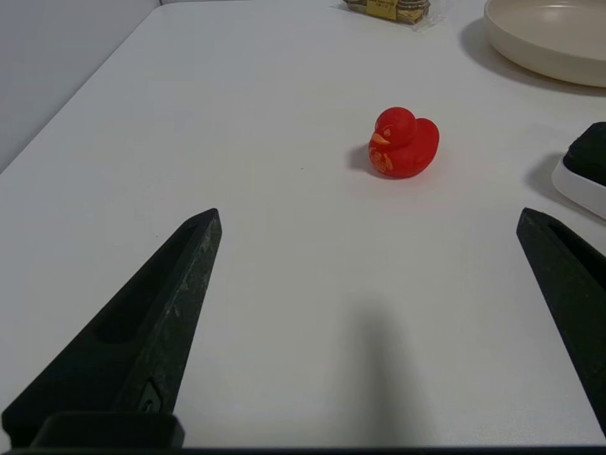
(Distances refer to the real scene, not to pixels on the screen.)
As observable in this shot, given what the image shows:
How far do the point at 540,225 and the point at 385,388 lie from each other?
104 millimetres

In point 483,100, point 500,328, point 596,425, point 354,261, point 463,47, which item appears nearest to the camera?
point 596,425

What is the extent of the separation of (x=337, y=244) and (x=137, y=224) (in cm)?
12.6

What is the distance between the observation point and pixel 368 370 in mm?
182

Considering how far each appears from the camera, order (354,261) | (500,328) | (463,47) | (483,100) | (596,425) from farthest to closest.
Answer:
(463,47)
(483,100)
(354,261)
(500,328)
(596,425)

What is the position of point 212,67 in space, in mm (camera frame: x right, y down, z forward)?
(-89, -159, 408)

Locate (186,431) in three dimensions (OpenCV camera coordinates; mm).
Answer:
(-48, 84, 172)

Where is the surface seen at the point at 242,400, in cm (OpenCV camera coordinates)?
(-2.6, 7.5, 17.9)

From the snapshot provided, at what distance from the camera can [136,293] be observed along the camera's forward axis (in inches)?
3.46

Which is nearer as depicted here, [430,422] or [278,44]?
[430,422]

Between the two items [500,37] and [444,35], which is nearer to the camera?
[500,37]

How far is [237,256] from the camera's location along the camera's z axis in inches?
9.26

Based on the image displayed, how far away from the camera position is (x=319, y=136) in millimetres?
311

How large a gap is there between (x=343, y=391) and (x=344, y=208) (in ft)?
0.375

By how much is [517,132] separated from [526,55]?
0.322 ft

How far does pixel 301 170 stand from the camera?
0.283 meters

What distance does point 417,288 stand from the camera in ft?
0.684

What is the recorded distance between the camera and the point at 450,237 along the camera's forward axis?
229mm

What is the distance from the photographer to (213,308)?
0.212m

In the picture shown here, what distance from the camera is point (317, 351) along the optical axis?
0.191 meters

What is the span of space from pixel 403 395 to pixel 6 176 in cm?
30.8

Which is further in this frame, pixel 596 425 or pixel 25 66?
pixel 25 66

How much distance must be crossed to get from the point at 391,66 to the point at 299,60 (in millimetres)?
91
